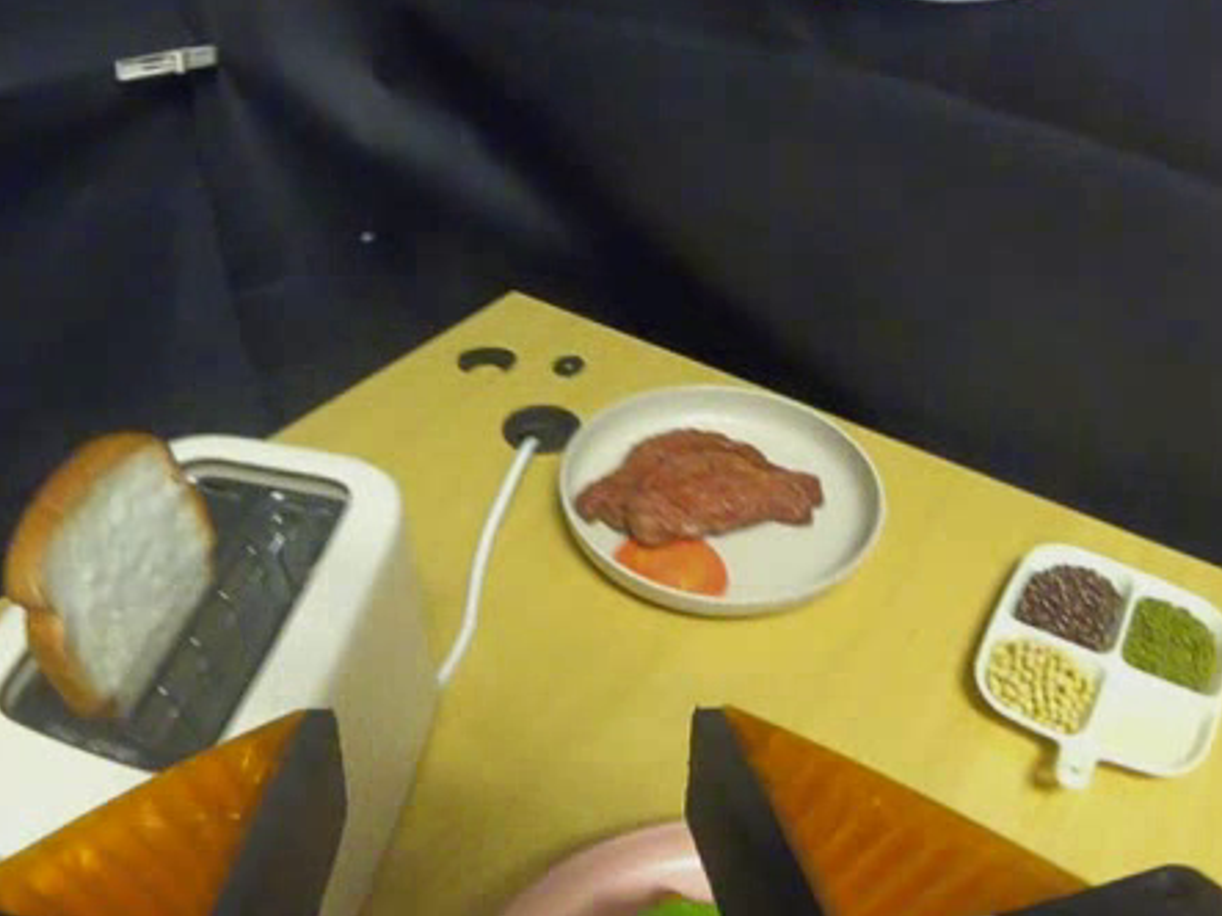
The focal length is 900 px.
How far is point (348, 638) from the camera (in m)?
0.282
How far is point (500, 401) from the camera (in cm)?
66.1
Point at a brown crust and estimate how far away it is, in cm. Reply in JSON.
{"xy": [42, 536], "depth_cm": 23.6}
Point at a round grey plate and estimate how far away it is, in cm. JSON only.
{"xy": [815, 550], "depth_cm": 51.1}
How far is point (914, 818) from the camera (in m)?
0.099
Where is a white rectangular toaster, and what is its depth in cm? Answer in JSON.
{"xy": [368, 619], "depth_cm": 29.7}
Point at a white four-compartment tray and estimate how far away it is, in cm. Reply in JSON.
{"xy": [1107, 669], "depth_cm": 39.2}
